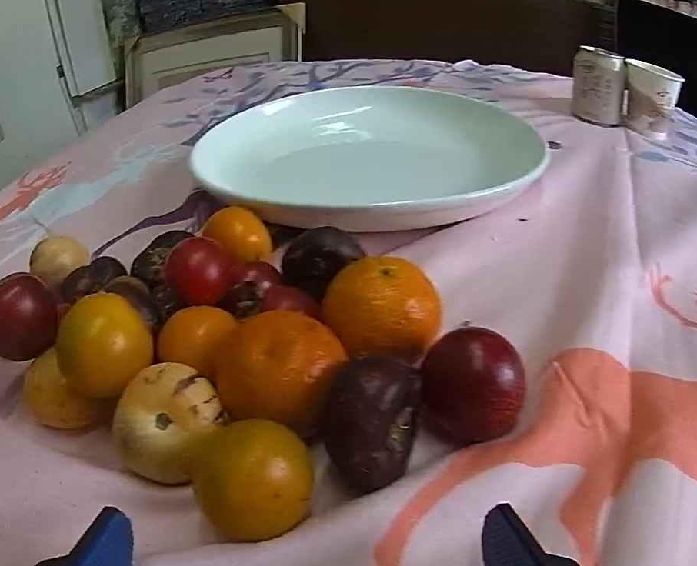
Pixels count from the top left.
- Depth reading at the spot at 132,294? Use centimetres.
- 18.5 cm
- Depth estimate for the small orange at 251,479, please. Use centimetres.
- 11.8 cm
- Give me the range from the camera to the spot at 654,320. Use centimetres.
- 20.3 cm
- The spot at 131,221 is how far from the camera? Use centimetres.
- 32.9 cm
